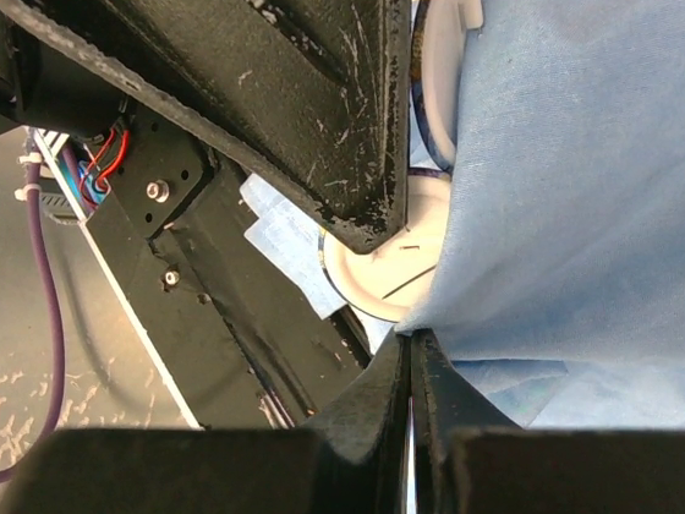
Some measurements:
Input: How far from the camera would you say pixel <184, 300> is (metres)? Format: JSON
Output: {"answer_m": 0.345}
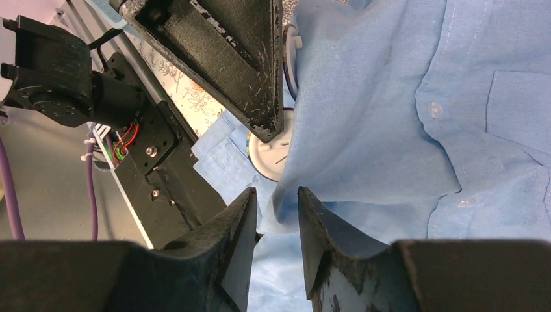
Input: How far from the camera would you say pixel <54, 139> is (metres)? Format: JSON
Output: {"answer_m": 0.470}
